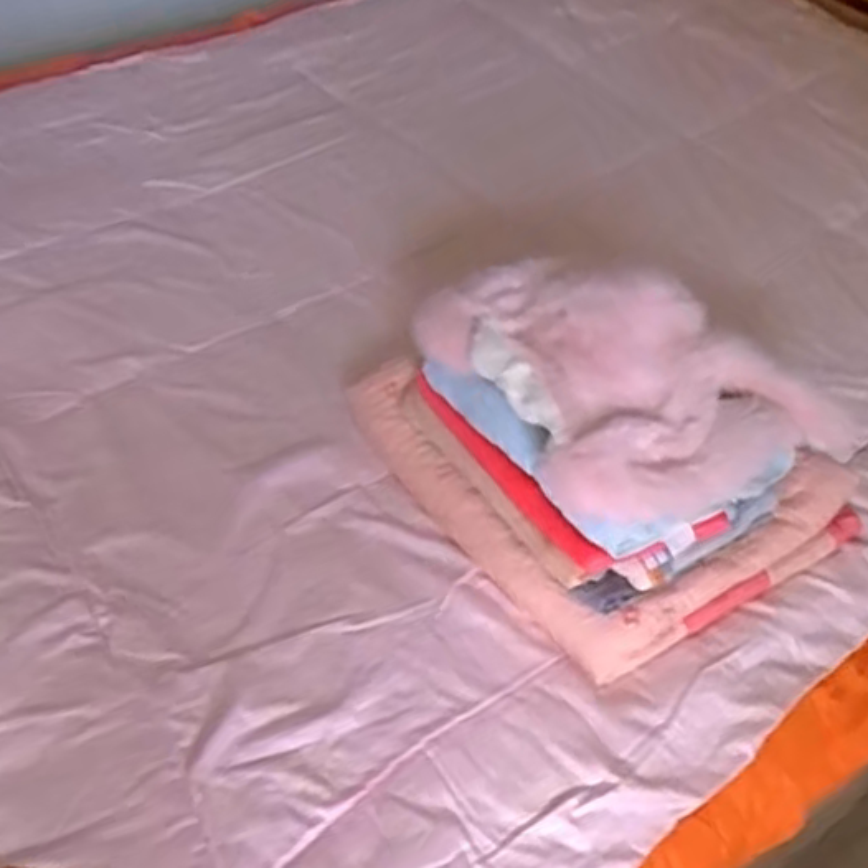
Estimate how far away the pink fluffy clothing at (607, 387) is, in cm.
107.4
